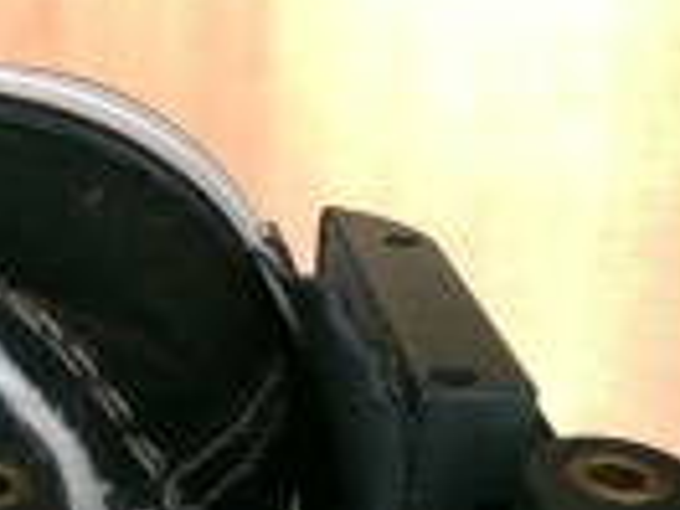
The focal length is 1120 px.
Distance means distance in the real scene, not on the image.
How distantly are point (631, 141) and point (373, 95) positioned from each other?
1.90 inches

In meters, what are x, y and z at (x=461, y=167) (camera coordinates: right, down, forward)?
(0.022, -0.016, 0.217)

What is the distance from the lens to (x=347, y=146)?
0.21m

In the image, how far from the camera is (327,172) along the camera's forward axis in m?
0.21

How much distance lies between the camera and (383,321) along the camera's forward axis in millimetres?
96

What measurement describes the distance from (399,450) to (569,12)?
0.15 m

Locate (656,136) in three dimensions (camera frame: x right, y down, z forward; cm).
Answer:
(5.7, -2.1, 22.0)

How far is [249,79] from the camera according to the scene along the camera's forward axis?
0.21 meters

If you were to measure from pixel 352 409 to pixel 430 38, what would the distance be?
13.1cm

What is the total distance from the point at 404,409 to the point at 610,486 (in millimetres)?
16

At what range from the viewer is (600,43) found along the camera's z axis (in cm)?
21.9

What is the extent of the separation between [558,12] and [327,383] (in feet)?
0.43

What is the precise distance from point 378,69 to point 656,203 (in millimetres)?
57

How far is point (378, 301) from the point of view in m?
0.10

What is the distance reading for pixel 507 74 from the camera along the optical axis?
0.713 feet

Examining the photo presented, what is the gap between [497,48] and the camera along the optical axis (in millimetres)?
217

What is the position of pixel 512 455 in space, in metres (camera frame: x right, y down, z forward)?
(0.013, 0.015, 0.086)

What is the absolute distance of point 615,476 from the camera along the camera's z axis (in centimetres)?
8.3
